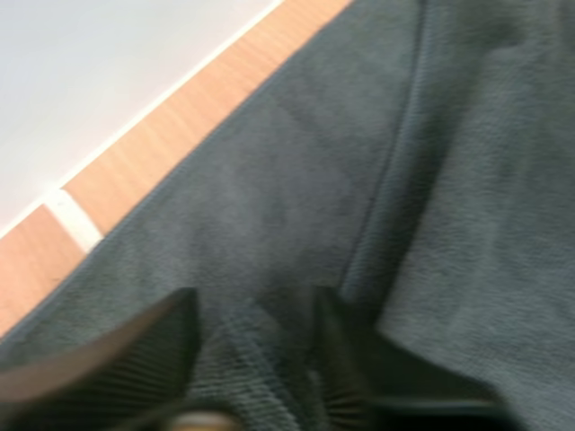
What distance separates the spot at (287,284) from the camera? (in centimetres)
15.8 centimetres
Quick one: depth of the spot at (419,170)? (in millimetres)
164 millimetres
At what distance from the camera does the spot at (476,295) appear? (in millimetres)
150 millimetres
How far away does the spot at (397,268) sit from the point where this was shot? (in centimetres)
15.6 centimetres
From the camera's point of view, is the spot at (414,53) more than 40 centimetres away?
no
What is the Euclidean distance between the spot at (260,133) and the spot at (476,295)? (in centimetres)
12.4 centimetres
